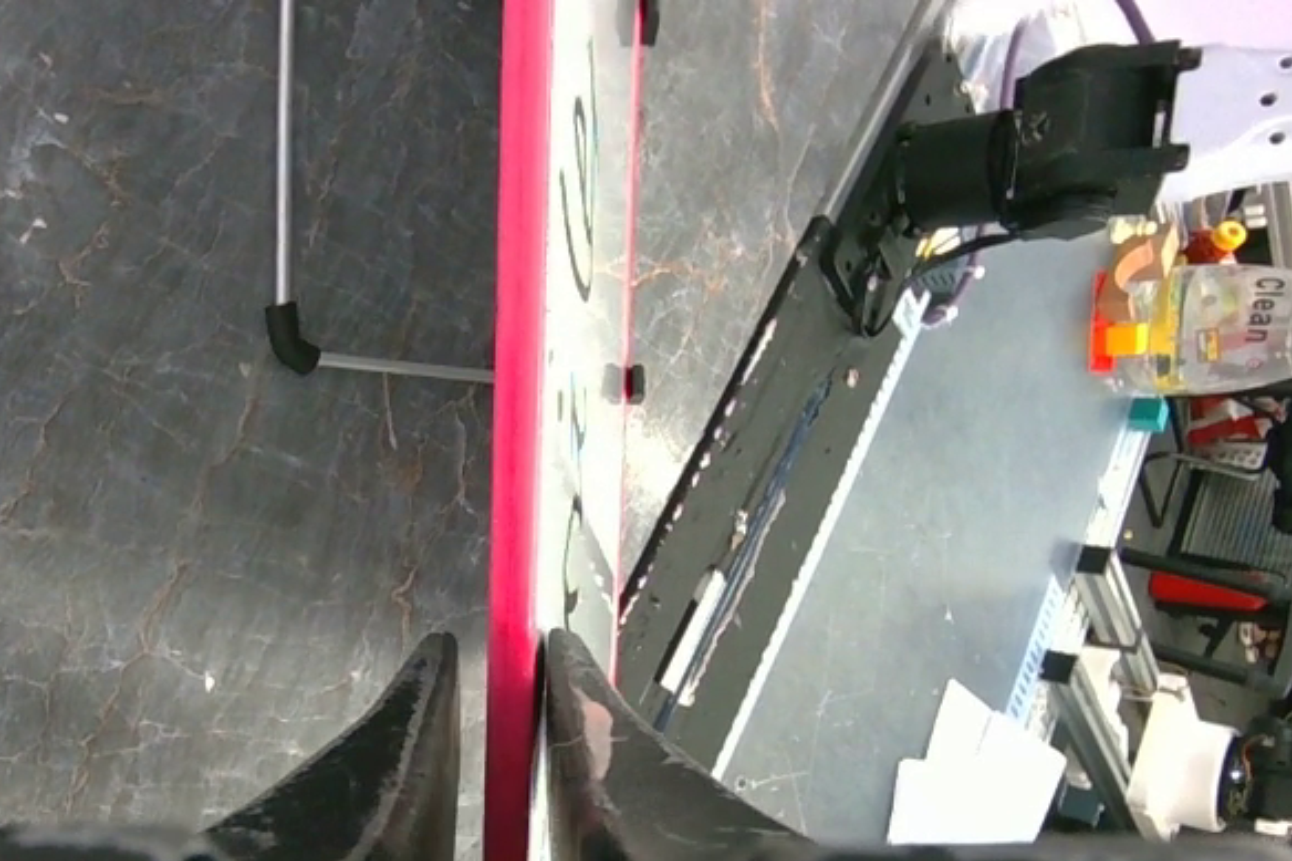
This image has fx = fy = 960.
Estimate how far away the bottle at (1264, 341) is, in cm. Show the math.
Real size ≈ 10.4 cm
Endpoints: (1261, 266), (1266, 386)
Size in pixels = sqrt((1266 - 1261)^2 + (386 - 266)^2) = 120 px
Distance = focal length * real size / size in pixels = 960 * 10.4 / 120 = 83.2 cm
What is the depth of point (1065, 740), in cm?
86.4
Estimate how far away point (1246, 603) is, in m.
3.656
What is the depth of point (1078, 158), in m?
0.475
